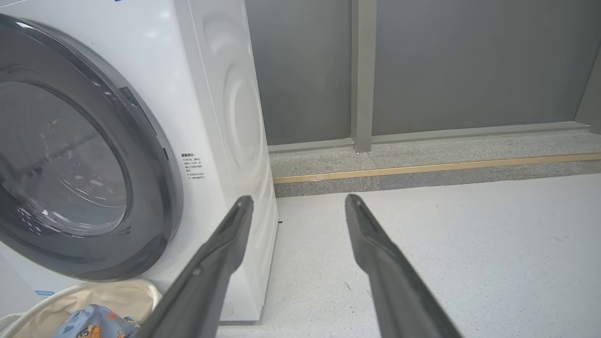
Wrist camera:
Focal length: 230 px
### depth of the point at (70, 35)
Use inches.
12.1 in

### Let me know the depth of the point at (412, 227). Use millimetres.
882 mm

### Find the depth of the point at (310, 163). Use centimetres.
120.9 cm

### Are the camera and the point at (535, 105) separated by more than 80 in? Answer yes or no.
no

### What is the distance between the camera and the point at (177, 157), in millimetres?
393 mm

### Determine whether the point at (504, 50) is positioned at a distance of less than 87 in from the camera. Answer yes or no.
yes

